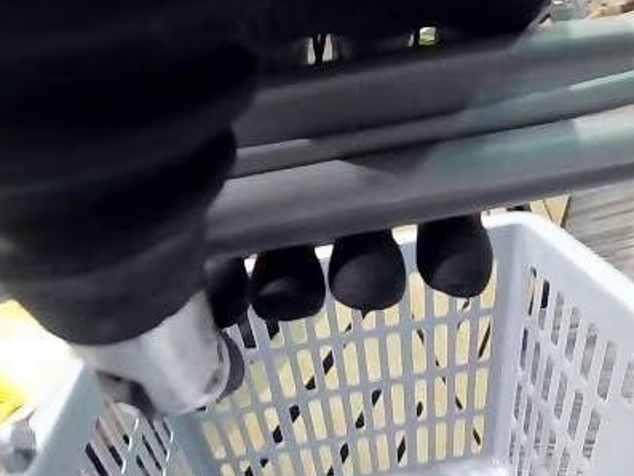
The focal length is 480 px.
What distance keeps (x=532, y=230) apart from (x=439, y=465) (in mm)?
189

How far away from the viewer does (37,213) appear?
0.051 m

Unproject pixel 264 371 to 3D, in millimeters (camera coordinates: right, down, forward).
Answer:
(-33, 83, 296)

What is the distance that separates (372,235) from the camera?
0.103 m

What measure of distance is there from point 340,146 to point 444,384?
10.82 inches

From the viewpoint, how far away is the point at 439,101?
0.074m

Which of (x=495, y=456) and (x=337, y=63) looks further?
(x=495, y=456)

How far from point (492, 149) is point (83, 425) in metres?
0.199

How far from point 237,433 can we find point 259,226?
278 mm

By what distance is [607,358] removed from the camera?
215 millimetres

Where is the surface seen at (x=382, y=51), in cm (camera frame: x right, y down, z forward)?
(0.9, -2.7, 7.3)

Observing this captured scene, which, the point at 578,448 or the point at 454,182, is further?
the point at 578,448

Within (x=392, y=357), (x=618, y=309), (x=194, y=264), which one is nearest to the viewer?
(x=194, y=264)

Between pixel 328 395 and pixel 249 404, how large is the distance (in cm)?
5.1

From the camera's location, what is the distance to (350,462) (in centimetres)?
33.9

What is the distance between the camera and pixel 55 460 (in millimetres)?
175

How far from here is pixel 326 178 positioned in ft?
0.250

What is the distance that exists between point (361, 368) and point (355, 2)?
265mm

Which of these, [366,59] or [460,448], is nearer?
[366,59]

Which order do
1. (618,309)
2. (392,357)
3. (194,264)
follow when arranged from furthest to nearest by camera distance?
(392,357) > (618,309) > (194,264)

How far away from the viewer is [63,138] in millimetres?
47

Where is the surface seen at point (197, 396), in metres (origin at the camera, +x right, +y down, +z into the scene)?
(-0.022, 0.029, 0.085)

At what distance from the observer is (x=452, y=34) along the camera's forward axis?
0.074 m
